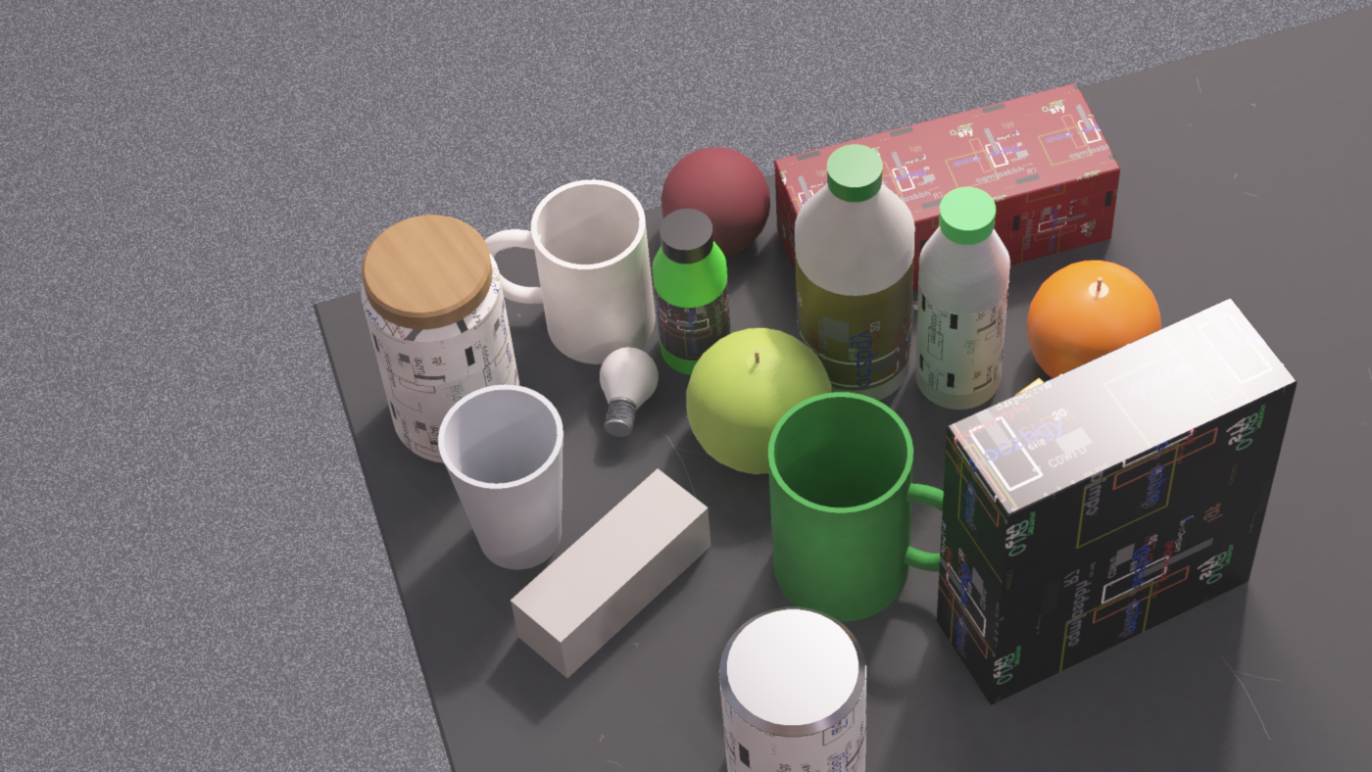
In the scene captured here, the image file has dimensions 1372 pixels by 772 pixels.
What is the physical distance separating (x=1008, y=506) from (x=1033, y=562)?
0.060m

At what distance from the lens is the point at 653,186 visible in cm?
279.3

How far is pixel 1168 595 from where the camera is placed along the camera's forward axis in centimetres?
140.2

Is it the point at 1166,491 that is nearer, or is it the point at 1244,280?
the point at 1166,491

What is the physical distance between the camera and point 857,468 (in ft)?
4.733

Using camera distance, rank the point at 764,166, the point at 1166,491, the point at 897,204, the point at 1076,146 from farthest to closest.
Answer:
the point at 764,166
the point at 1076,146
the point at 897,204
the point at 1166,491

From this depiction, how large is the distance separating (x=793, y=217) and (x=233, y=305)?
131.4 cm

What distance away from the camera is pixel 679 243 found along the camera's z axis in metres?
1.455

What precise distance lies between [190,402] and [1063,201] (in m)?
1.348

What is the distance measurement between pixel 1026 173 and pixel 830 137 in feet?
4.266

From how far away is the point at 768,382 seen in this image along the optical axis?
1.442m

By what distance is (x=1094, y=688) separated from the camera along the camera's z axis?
4.614 ft

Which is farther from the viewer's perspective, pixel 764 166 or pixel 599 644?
pixel 764 166

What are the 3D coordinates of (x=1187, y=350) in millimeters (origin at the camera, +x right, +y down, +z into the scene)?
(251, -18, 1295)

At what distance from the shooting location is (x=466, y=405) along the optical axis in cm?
141.7

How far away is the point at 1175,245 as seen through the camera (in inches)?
62.11

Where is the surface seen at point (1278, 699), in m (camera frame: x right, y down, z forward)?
(0.320, 0.170, 1.396)
